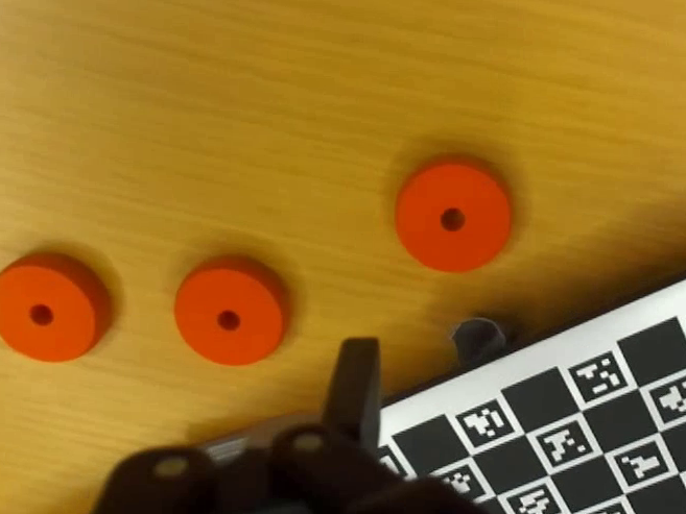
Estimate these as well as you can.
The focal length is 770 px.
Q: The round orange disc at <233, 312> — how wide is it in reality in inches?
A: 1.5 inches
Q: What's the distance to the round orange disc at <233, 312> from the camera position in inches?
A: 10.0 inches
